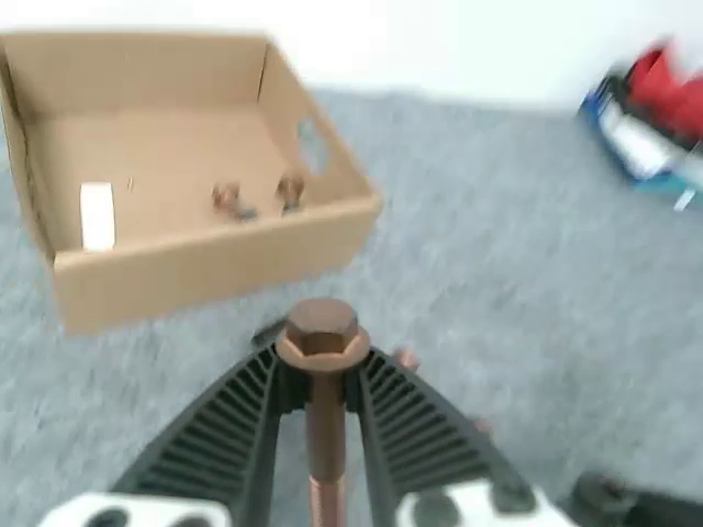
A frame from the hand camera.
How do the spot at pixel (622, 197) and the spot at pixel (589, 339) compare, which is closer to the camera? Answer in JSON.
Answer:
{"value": "spot at pixel (589, 339)"}
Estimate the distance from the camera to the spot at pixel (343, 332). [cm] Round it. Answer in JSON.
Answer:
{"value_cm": 12}
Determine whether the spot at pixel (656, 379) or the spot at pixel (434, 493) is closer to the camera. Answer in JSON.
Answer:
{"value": "spot at pixel (434, 493)"}
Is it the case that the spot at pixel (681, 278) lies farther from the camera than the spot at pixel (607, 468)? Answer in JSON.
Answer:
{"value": true}
